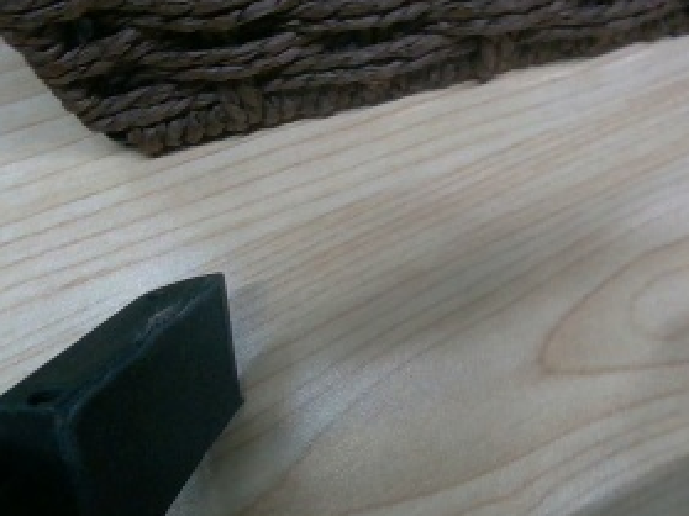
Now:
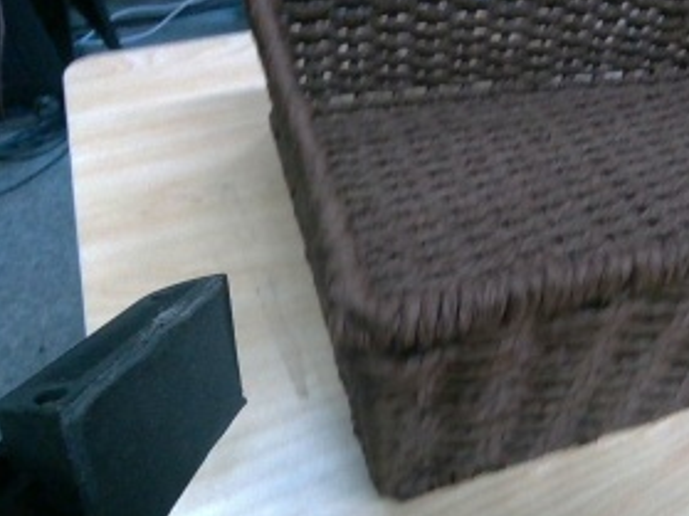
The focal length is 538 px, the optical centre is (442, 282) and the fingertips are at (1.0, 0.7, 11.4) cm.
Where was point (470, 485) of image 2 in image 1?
[274, 134]
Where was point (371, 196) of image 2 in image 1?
out of view
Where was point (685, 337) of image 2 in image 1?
out of view
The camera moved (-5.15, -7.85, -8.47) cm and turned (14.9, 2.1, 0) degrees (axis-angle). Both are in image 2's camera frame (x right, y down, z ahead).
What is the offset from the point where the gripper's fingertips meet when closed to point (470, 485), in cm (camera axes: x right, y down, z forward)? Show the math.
In image 1: (274, 134)
Lens distortion: small
Corrected for the turn = (274, 134) rotated by (-14.9, -2.1, 0) degrees = (259, 277)
Disparity in x = 259 - 470 = -211 px
Pixels from centre = 259 - 442 = -183 px
Depth = (focal length * move right - pixels from centre * move ahead) / disparity = (538 * (-5.15) - (-183) * (-8.47)) / (-211) = (-2770.7 - 1550.01) / (-211) = -4320.71 / (-211) = 20.5 cm
Right of the camera = (x - centre x) * depth / focal length = (470 - 442) * 20.5 / 538 = 1.1 cm
Down from the camera = (y - centre y) * depth / focal length = (485 - 282) * 20.5 / 538 = 7.7 cm
From the fingertips = (right, down, depth) - fingertips = (1.1, 7.7, 20.5) - (1.0, 0.7, 11.4) = (0.1, 7.0, 9.1) cm
Between the fingers? no
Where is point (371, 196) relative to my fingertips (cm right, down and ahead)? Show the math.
In image 1: out of view, so can't triangulate
Estimated depth ≈ 30.1 cm
Right of the camera = (x - centre x) * depth / focal length = (371 - 442) * 30.1 / 538 = -4.0 cm
Down from the camera = (y - centre y) * depth / focal length = (196 - 282) * 30.1 / 538 = -4.8 cm
From the fingertips = (right, down, depth) - fingertips = (-4.0, -4.8, 30.1) - (1.0, 0.7, 11.4) = (-5.0, -5.5, 18.7) cm
Between the fingers? no
